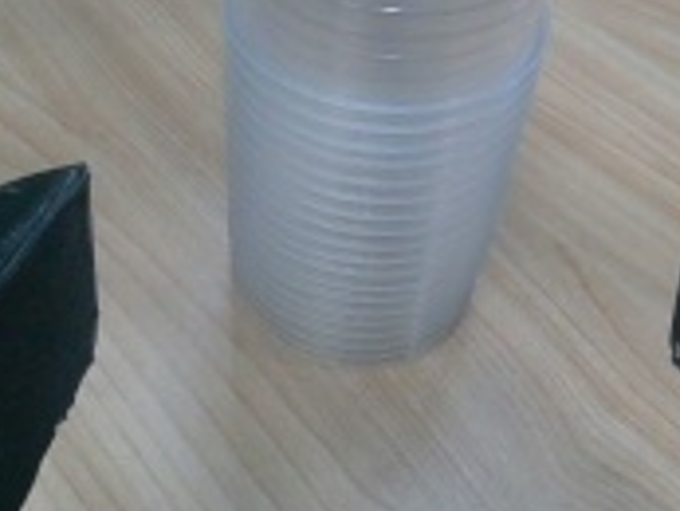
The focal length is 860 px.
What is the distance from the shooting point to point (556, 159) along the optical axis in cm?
28.8

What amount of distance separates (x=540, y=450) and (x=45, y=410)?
15.9 centimetres

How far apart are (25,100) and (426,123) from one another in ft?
0.570

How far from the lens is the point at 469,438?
22.0 centimetres

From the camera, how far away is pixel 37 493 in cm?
20.0

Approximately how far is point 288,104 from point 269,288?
6.3cm

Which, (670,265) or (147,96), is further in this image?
(147,96)

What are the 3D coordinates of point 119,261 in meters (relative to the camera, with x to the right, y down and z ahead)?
(-0.064, 0.002, 0.245)

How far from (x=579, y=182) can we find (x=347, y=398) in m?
0.113

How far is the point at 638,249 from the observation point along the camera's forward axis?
0.265 meters

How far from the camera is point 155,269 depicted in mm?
244

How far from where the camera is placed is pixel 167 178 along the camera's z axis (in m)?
0.267

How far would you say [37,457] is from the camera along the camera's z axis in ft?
0.272

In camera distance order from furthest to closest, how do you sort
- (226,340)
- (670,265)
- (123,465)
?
(670,265) → (226,340) → (123,465)

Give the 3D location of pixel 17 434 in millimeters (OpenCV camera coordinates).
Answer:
(-29, 16, 78)

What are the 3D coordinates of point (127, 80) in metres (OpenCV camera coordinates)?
(-0.075, -0.062, 0.296)

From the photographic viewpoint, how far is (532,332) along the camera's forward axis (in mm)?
242

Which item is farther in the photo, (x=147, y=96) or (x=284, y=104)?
(x=147, y=96)

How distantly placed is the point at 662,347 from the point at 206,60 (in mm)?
180

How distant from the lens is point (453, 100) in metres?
0.165

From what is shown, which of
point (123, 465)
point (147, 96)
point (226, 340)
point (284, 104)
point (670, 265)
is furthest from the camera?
point (147, 96)

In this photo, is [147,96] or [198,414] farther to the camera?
[147,96]

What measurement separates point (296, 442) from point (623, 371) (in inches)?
3.57
